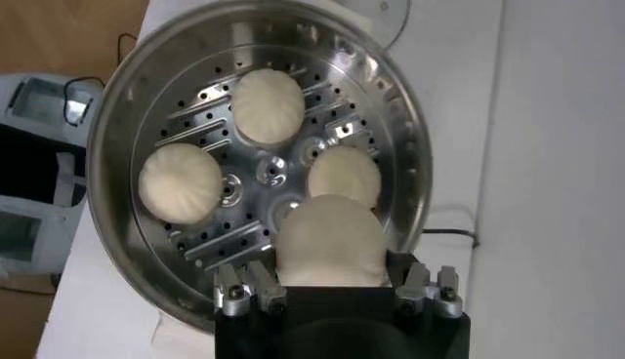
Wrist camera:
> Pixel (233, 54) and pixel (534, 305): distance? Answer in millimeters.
approximately 472 mm
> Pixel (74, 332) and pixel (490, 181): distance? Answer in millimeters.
approximately 662 mm
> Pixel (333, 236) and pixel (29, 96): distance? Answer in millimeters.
approximately 1165 mm
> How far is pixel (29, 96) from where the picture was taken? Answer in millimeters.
approximately 945 mm
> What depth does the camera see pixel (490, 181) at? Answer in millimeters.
approximately 538 mm
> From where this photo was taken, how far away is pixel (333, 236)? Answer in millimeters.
approximately 222 mm
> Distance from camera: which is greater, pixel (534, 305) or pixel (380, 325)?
pixel (534, 305)
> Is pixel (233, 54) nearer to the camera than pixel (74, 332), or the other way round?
pixel (233, 54)
